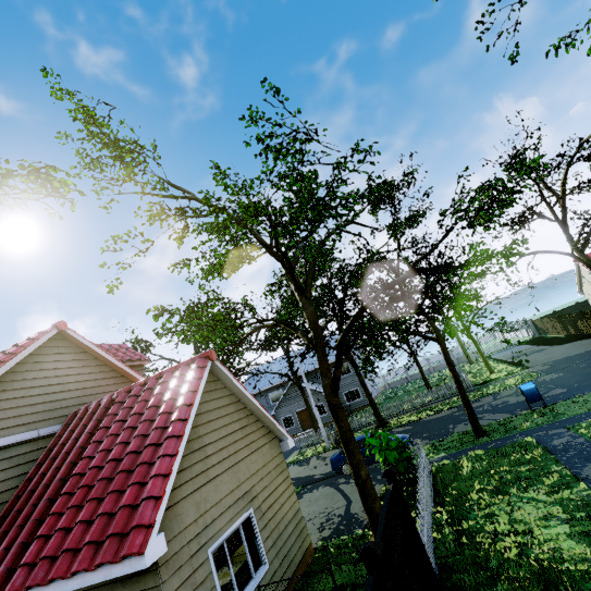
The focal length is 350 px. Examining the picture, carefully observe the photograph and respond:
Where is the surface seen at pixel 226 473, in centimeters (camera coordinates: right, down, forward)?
(-170, 448, 912)

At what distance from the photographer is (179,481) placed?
25.1 feet

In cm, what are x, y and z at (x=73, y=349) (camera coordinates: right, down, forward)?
(-759, 184, 1240)

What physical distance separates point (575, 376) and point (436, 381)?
64.3ft

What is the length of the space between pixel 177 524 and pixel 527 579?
265 inches

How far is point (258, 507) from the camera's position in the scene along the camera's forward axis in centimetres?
970

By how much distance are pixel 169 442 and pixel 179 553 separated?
197cm

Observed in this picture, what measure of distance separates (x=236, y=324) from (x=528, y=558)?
908 centimetres

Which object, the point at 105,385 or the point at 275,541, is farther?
the point at 105,385

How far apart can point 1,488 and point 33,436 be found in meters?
1.32

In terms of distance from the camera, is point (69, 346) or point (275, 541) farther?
point (69, 346)

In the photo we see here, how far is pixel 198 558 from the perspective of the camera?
7.30m

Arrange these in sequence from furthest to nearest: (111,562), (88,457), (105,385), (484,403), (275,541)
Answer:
(484,403), (105,385), (275,541), (88,457), (111,562)

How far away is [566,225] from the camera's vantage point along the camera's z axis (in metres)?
29.4

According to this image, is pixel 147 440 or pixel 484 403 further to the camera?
pixel 484 403

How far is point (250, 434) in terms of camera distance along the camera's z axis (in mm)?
10824

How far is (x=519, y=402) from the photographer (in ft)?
63.2

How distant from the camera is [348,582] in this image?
29.2 feet

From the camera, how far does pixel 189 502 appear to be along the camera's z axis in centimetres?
769

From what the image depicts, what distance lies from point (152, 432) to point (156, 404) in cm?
102

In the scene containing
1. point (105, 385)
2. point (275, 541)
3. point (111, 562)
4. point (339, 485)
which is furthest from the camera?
point (339, 485)

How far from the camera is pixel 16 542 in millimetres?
7718

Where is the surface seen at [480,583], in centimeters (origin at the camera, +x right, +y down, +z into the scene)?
(371, 574, 712)
